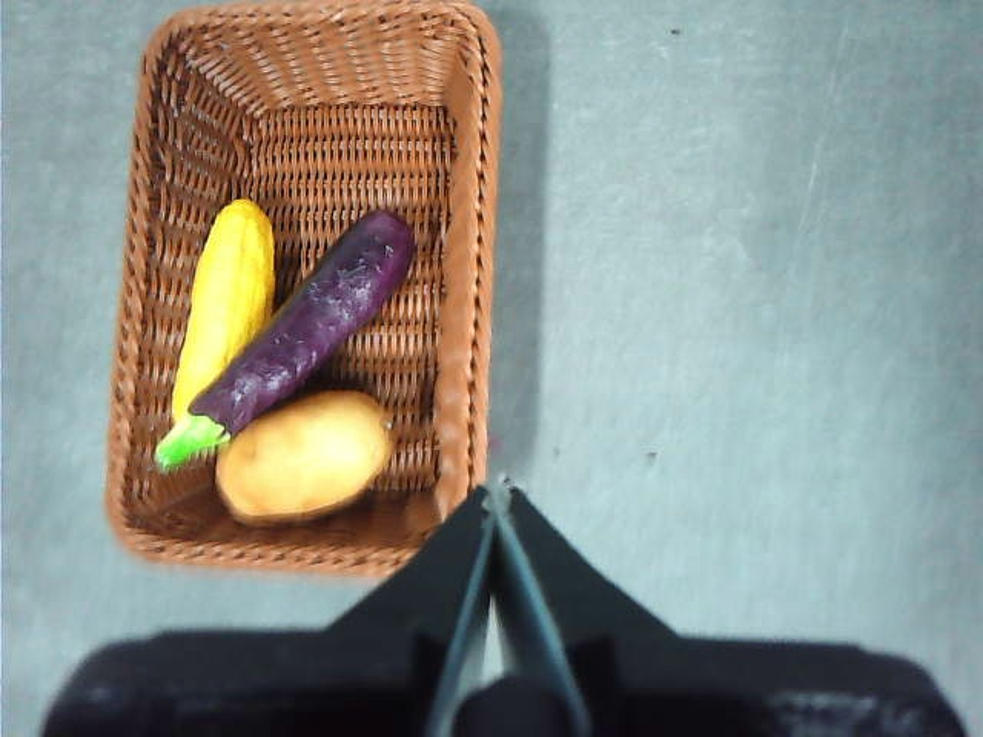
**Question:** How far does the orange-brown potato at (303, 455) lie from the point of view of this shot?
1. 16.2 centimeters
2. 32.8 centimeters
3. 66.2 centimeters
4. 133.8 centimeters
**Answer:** 2

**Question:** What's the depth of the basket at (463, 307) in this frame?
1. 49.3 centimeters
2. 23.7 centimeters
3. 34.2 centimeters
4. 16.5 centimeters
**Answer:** 3

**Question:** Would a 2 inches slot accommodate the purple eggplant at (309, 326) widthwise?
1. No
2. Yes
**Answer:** 2

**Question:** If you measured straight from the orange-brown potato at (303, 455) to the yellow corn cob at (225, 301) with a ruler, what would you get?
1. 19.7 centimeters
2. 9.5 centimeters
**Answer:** 2

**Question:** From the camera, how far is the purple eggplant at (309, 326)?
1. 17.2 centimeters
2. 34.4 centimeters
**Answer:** 2

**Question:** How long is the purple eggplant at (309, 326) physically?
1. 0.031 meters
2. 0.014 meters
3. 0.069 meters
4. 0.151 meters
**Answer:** 4

